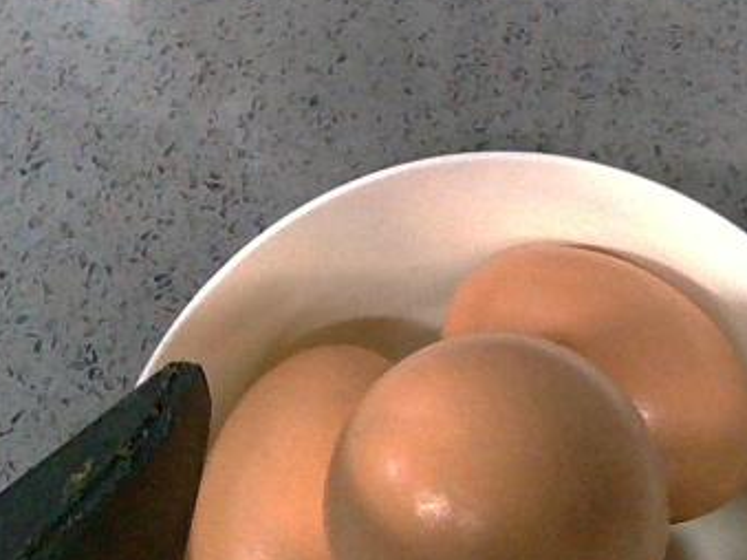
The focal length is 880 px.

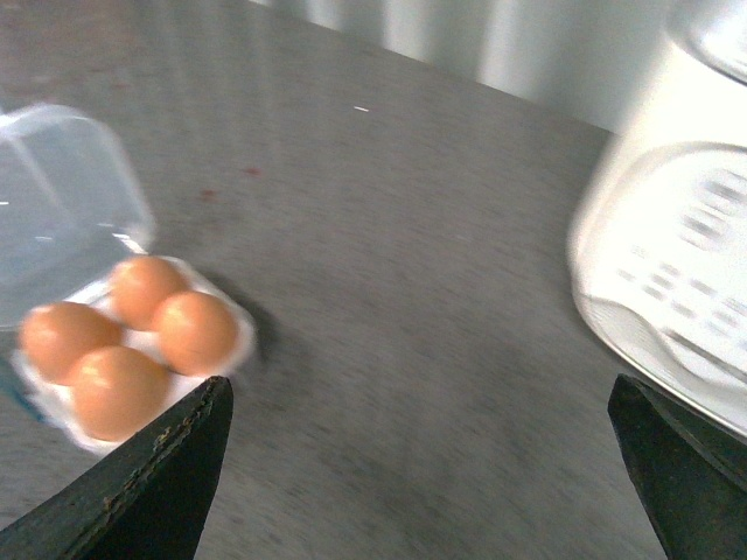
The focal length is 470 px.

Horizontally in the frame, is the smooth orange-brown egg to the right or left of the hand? left
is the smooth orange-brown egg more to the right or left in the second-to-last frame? right
